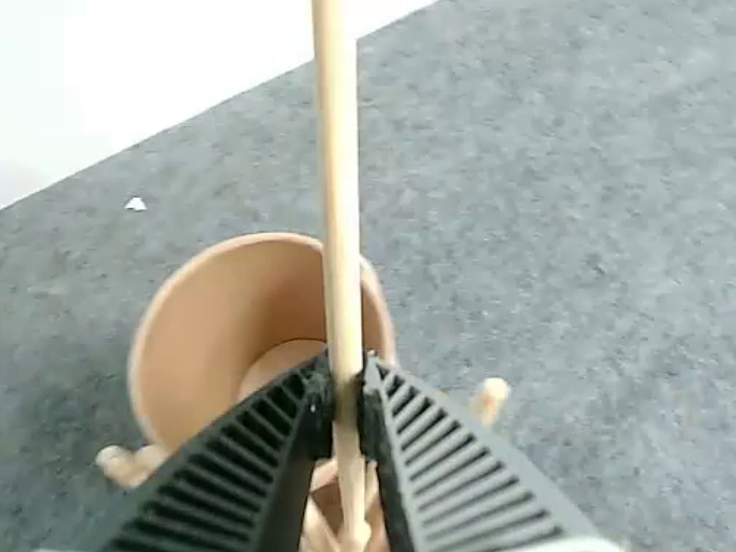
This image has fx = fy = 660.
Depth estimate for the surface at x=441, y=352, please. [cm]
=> 37.4 cm
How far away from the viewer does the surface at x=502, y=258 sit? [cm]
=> 39.6 cm
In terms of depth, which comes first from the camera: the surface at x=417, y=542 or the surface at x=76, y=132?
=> The surface at x=417, y=542
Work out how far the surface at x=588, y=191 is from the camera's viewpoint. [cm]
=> 41.2 cm
